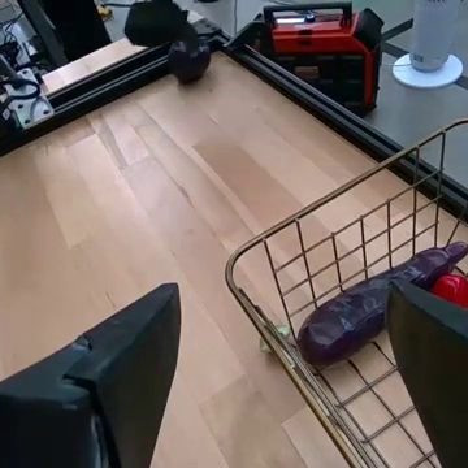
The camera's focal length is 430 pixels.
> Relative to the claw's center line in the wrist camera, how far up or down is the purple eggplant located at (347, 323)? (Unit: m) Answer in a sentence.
Looking through the wrist camera, the vertical separation between the gripper's forward line and the purple eggplant located at (347, 323) is 0.117 m down.
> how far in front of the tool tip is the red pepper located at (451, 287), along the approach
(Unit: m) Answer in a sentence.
Ignoring sideways offset, the red pepper located at (451, 287) is ahead of the fingertips along the gripper's axis by 0.201 m.
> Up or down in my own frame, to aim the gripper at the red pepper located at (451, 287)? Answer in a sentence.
In the gripper's own frame, the vertical direction toward the red pepper located at (451, 287) is down.
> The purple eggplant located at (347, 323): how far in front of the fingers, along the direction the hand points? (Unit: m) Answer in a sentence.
Along where the gripper points, the separation between its tips and the purple eggplant located at (347, 323) is 0.177 m.
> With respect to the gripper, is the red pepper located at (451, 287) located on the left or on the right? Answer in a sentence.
For alignment with the red pepper located at (451, 287), the direction of travel is right.
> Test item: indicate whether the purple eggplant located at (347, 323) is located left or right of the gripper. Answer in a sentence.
Relative to the gripper, the purple eggplant located at (347, 323) is on the right.
